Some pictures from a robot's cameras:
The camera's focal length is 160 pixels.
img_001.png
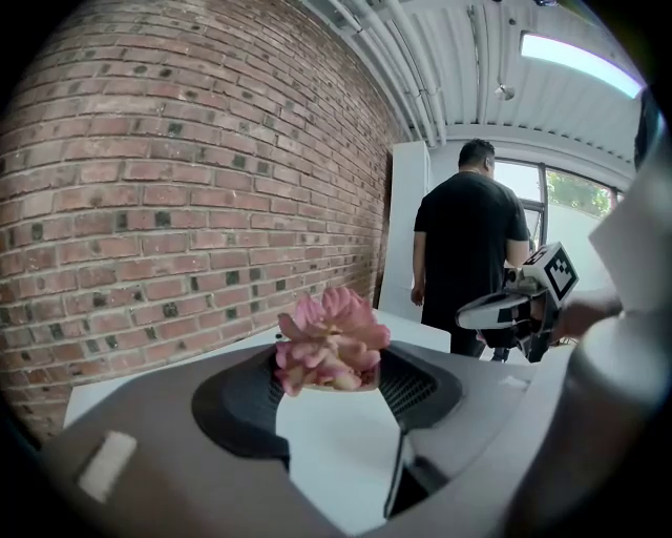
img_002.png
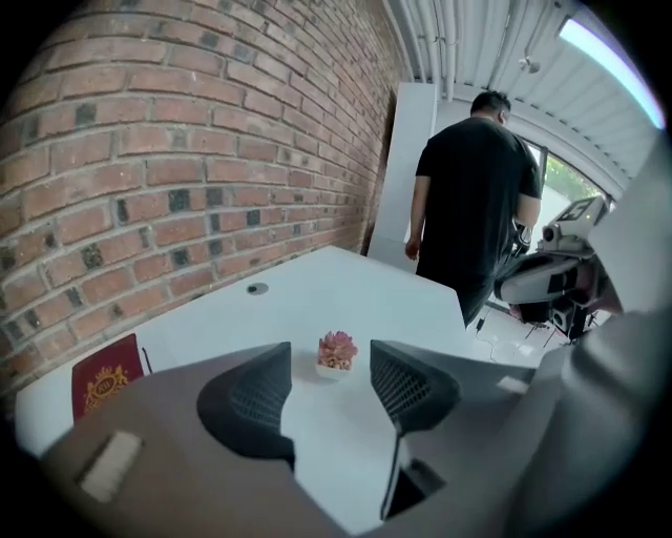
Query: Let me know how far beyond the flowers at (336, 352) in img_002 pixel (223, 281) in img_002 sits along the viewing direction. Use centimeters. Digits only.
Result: 16.8
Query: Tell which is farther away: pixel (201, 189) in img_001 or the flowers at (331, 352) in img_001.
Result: pixel (201, 189) in img_001
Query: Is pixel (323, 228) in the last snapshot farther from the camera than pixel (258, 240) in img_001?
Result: yep
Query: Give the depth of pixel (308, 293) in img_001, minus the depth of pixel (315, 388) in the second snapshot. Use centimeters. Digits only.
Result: 51.2
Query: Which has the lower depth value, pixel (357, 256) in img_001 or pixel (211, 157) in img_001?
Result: pixel (211, 157) in img_001
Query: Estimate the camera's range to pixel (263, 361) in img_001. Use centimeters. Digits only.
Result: 6.7
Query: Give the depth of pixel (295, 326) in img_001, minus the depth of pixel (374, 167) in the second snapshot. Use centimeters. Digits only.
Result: -88.2
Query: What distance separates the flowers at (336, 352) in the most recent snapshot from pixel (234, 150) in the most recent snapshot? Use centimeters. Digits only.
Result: 44.8
